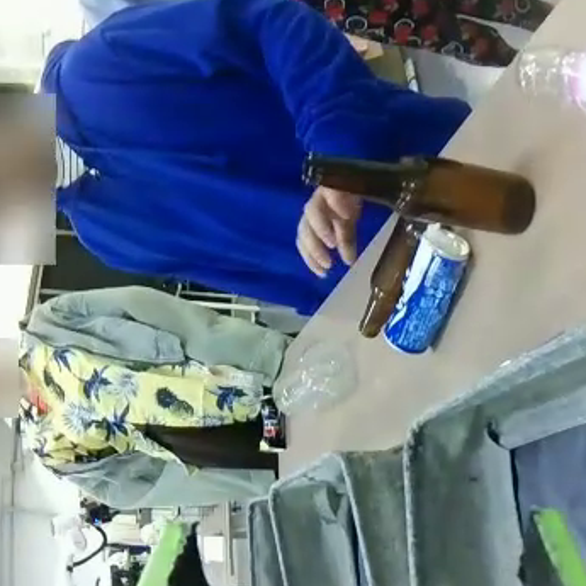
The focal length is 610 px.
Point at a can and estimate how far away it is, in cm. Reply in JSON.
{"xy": [439, 265], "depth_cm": 57.3}
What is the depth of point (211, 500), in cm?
150.7
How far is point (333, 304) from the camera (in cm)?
99.0
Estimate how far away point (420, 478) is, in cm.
50.1
